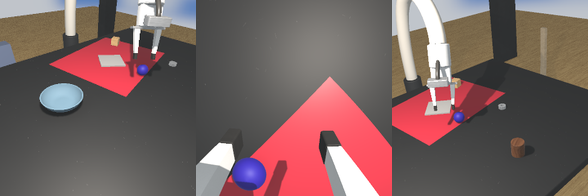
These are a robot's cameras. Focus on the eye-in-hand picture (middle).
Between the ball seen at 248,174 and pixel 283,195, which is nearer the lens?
ball seen at 248,174

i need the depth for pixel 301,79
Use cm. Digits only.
20.4

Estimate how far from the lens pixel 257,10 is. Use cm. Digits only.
20.7

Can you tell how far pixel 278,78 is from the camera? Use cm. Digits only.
20.2

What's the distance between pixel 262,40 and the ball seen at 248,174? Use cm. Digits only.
17.3

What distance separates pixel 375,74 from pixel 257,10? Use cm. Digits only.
20.6

